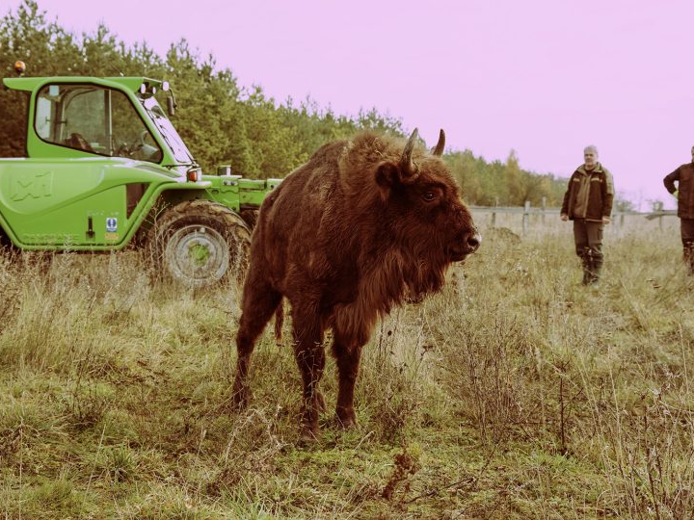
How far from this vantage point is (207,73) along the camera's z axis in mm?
25150

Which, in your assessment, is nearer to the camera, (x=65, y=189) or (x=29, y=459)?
(x=29, y=459)

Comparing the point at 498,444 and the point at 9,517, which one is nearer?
the point at 9,517

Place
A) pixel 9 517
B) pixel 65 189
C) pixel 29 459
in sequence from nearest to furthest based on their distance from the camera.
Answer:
1. pixel 9 517
2. pixel 29 459
3. pixel 65 189

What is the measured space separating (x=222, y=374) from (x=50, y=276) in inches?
117

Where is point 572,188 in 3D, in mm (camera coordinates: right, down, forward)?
(3512, -1122, 10765)

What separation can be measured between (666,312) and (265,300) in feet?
18.0

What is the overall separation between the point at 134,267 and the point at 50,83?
2.94 metres

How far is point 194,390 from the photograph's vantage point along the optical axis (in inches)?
198

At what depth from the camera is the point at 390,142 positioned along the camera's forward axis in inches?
170

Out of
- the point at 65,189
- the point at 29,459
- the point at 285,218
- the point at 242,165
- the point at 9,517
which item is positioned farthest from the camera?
the point at 242,165

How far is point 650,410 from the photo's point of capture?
3.06 m

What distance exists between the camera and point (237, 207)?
933 centimetres

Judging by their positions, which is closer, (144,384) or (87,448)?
(87,448)

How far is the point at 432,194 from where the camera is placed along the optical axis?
402 centimetres

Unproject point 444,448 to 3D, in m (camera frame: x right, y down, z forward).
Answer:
(0.62, 1.19, 4.34)

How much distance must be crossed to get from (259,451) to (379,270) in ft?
4.16

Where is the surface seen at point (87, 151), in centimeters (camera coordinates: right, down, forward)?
(-346, -145, 908)

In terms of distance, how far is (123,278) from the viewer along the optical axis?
24.5ft

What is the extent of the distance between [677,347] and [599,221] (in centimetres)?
420

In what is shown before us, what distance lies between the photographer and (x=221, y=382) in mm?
5075

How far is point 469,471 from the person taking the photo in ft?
12.9

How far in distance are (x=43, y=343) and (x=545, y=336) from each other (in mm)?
4394
